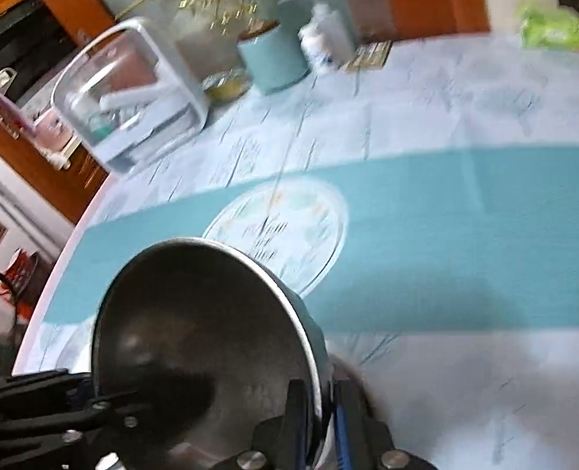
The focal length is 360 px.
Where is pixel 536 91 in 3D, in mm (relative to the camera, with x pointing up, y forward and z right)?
(222, 388, 337)

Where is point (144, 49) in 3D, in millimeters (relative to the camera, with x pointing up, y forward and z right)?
(372, 590, -282)

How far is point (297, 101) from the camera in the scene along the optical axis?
608 mm

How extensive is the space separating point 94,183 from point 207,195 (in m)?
1.309

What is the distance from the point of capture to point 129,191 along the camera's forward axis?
0.694 m

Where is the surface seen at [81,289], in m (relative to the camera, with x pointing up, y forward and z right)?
(-0.081, 0.555, -0.373)

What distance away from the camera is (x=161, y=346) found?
0.502ft

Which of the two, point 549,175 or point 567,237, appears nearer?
point 567,237

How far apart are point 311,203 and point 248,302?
0.283 meters

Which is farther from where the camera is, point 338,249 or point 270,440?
point 338,249

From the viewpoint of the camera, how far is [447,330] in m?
0.253

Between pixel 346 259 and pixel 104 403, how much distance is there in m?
0.262

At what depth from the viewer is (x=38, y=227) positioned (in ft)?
4.813

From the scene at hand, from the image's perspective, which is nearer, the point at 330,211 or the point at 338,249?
the point at 338,249

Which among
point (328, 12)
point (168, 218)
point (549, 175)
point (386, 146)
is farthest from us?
point (328, 12)

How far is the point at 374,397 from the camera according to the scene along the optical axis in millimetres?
245

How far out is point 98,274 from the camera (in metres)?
0.552

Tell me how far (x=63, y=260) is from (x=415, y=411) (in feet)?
2.462

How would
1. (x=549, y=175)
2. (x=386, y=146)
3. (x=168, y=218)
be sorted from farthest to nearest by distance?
1. (x=168, y=218)
2. (x=386, y=146)
3. (x=549, y=175)

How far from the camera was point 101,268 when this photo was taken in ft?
1.827

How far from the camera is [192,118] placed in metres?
0.688

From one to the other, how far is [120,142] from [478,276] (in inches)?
26.58

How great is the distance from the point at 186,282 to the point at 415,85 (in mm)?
495
